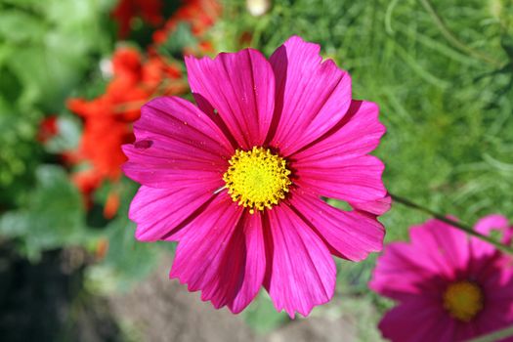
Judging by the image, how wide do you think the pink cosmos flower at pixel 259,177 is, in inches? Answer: Approx. 2.8 inches.
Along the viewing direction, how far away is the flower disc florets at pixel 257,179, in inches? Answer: Approx. 9.4 inches.
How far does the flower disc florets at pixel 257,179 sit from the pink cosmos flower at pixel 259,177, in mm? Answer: Approx. 1 millimetre.
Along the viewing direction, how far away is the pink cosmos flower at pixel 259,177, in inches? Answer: Approx. 9.4 inches.
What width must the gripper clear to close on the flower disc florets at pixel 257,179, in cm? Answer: Approx. 1.8 centimetres.
